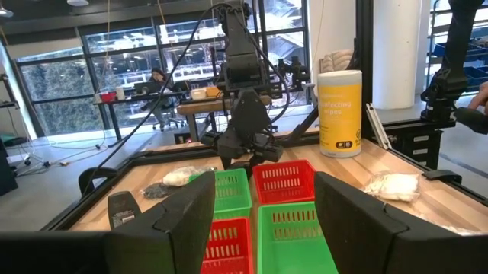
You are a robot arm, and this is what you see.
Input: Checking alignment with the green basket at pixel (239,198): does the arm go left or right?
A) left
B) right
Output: A
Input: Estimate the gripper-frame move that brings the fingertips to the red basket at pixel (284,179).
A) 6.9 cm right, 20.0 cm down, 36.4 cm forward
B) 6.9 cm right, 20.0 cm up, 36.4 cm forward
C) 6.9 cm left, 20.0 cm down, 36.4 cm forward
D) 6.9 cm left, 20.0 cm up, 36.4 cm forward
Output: A
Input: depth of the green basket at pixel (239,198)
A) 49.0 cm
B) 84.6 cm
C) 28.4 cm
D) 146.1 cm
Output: A
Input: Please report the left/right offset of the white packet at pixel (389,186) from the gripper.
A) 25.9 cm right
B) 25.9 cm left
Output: A
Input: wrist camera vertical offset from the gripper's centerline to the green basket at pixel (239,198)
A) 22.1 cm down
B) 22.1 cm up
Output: A
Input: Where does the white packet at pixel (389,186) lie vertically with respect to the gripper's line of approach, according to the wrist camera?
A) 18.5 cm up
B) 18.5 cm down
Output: B
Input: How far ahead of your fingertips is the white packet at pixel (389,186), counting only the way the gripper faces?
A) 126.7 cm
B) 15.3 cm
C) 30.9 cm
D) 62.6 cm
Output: C
